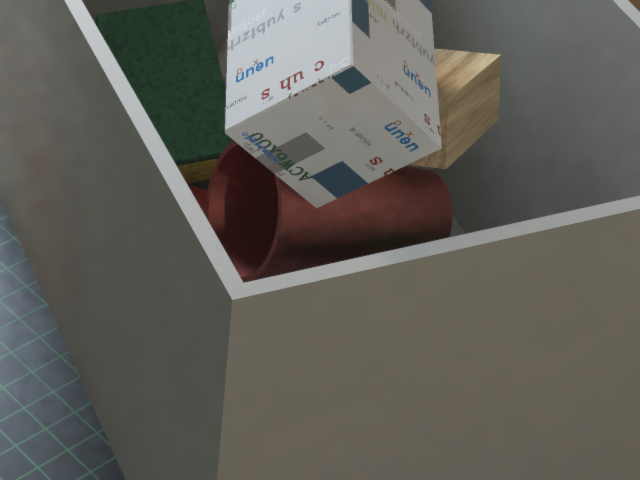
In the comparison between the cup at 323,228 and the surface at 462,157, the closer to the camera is the cup at 323,228.
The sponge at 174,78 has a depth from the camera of 0.913m.
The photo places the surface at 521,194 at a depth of 0.929m.
